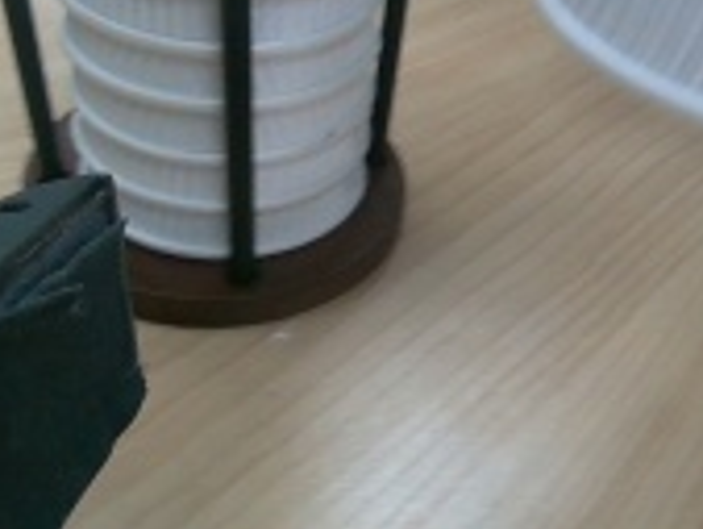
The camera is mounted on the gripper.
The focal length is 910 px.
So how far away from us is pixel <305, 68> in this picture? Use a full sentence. Looking through the camera, pixel <305, 68> is about 21.3 centimeters away.
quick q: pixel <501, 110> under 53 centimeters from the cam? Yep.
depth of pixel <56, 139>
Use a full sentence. From the lens, pixel <56, 139> is about 25.6 centimeters away.
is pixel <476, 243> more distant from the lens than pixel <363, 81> Yep.
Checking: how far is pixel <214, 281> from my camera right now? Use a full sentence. Pixel <214, 281> is at a depth of 23.7 centimeters.
